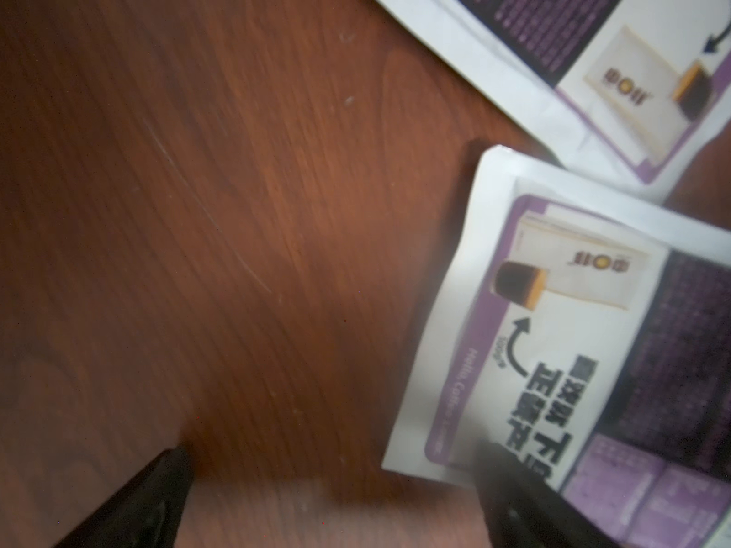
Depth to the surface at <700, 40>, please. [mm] Roughly 92 millimeters from the viewpoint.
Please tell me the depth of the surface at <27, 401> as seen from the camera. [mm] 83 millimeters, roughly.
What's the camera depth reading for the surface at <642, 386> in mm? 97 millimeters from the camera.
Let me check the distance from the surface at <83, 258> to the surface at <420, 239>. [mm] I get 99 millimeters.
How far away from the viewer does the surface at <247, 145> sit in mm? Somewhere near 86 millimeters.
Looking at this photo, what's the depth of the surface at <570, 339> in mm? About 95 millimeters.
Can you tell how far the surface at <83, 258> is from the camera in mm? Roughly 82 millimeters.
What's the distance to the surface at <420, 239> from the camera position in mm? Depth: 94 millimeters.
